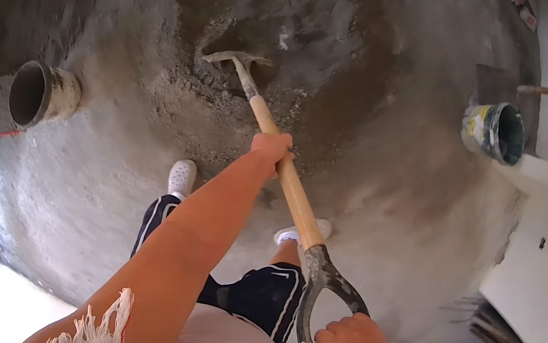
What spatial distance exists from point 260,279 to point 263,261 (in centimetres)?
60.6

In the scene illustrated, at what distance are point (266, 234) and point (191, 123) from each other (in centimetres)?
61.3

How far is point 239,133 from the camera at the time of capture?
3.203ft

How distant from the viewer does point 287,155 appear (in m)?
0.50

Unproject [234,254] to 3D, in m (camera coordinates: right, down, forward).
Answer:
(-0.194, 0.409, 1.205)

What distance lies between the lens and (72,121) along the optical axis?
3.276 feet

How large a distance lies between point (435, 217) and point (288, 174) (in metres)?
1.24

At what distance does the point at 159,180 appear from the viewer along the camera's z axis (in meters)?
1.11

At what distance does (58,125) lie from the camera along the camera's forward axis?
0.98m

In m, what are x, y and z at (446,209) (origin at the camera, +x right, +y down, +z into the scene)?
(1.043, 0.189, 1.254)

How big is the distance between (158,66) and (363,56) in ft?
2.74

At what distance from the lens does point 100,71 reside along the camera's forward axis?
0.98 m

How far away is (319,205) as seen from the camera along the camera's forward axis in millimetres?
1204

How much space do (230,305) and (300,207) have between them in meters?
0.29

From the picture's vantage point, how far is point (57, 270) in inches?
46.37

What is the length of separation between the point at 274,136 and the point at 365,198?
2.824 ft

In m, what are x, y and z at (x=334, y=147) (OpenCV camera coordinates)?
(0.268, -0.110, 1.102)

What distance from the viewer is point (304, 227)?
0.41m
